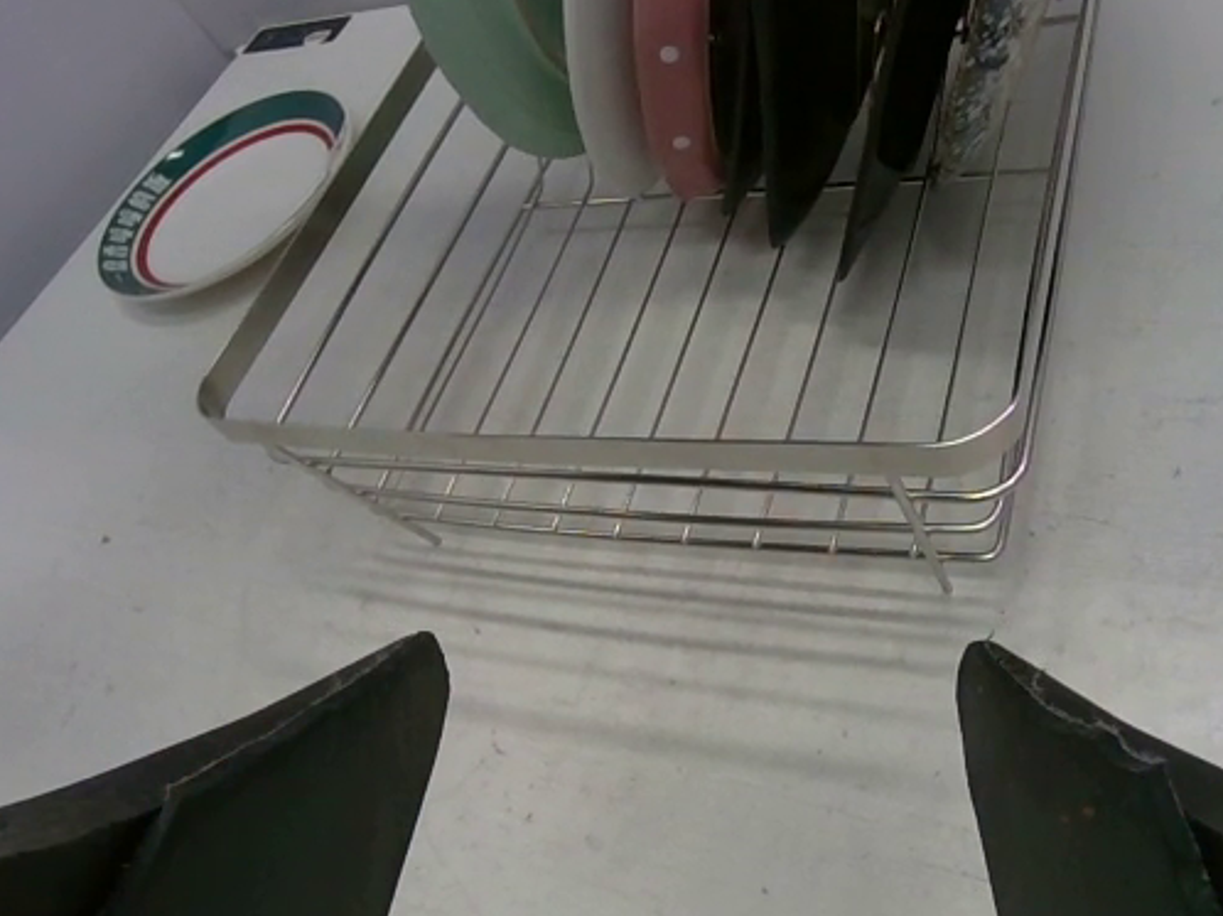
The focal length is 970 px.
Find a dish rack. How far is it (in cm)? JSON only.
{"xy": [485, 345], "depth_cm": 50.4}
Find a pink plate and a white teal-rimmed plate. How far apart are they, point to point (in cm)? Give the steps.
Pink plate: pixel (666, 38), depth ~ 35.9 cm
White teal-rimmed plate: pixel (239, 185), depth ~ 68.5 cm
Difference in the image plane ~ 34.1 cm
Depth difference = 68.5 - 35.9 = 32.6 cm
Straight-line distance = sqrt(difference in the image plane**2 + depth difference**2) = sqrt(34.1**2 + 32.6**2) = 47.2 cm
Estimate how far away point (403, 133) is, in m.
0.653
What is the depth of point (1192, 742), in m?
0.295
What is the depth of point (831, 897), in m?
0.306
